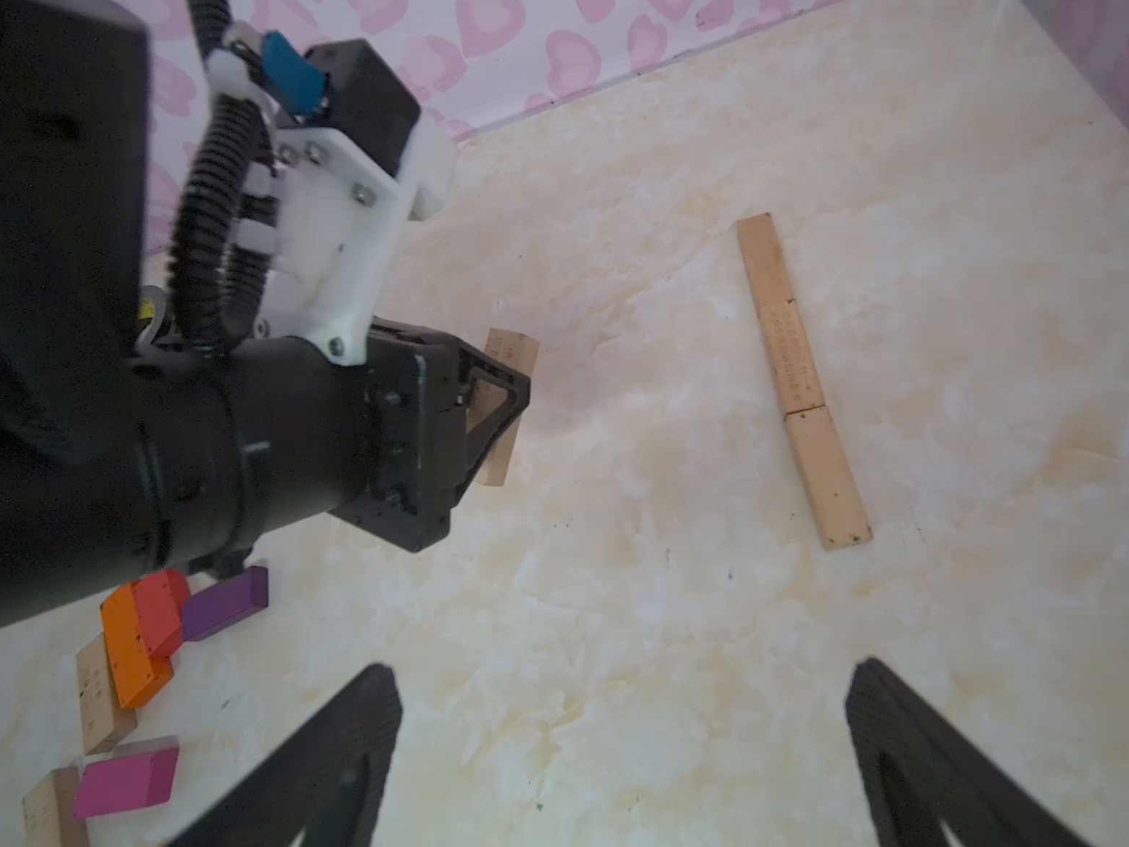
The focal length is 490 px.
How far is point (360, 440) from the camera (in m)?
0.158
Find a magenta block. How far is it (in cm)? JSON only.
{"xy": [125, 784], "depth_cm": 31.6}
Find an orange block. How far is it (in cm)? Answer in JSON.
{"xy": [129, 655], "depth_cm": 35.4}
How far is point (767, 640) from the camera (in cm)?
26.9
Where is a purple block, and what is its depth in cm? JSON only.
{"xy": [223, 602], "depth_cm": 35.1}
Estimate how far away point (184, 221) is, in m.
0.113
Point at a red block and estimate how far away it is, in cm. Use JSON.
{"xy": [159, 606], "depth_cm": 36.3}
